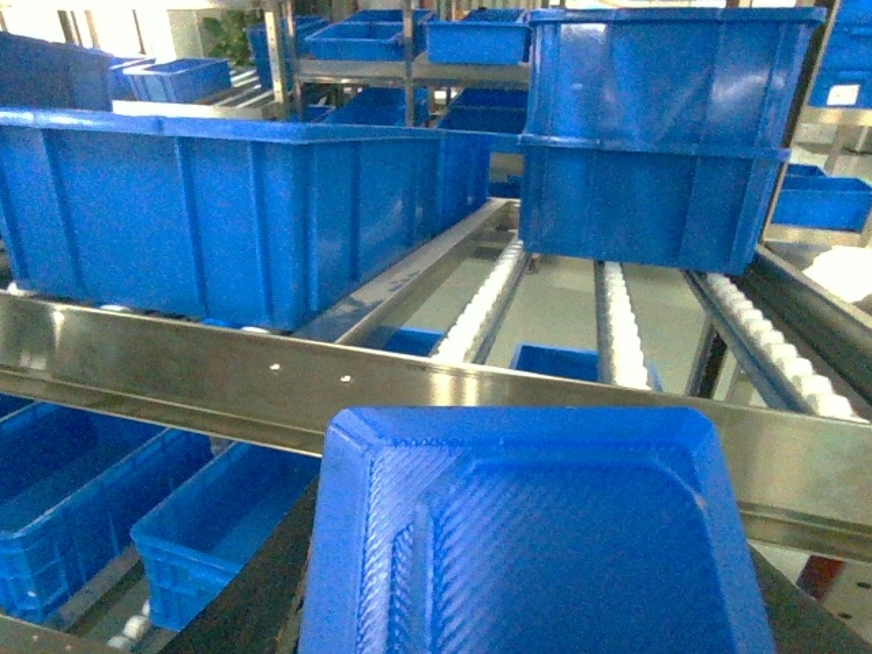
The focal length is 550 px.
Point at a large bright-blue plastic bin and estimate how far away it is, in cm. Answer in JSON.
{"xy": [480, 530], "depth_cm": 6.5}
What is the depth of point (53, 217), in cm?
47.8
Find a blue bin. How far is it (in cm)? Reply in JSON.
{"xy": [628, 75], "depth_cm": 71.0}
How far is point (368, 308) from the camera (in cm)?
48.6
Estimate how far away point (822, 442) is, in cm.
35.7
